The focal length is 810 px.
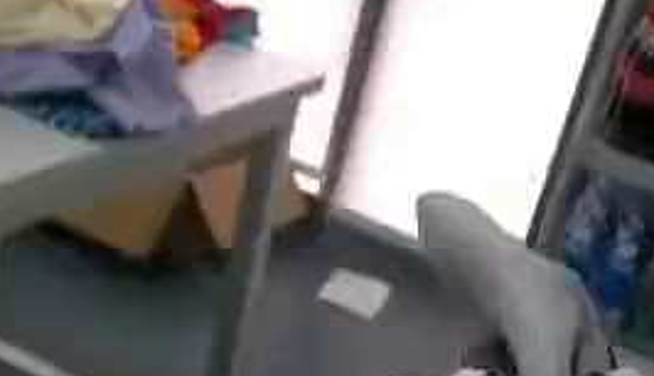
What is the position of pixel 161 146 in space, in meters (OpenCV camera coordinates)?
(-0.152, -0.041, 0.814)

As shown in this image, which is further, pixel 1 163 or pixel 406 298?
pixel 406 298

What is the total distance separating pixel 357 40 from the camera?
6.898 ft

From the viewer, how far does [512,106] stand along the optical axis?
1.988 m

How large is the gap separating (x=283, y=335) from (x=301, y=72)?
923 mm

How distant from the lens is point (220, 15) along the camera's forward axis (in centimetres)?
113.3

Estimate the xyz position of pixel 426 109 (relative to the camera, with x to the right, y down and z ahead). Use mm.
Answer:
(263, -205, 2100)

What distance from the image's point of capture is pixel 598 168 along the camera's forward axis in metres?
1.298

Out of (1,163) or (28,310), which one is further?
(28,310)

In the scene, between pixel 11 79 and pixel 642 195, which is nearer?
pixel 11 79

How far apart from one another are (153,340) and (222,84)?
0.942m

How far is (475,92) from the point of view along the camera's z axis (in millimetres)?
2021

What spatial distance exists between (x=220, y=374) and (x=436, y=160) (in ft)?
3.391

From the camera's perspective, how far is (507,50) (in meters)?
1.956

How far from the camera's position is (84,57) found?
79.1cm

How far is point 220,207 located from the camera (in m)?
1.979

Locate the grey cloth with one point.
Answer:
(512, 301)

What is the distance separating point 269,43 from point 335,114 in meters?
0.281
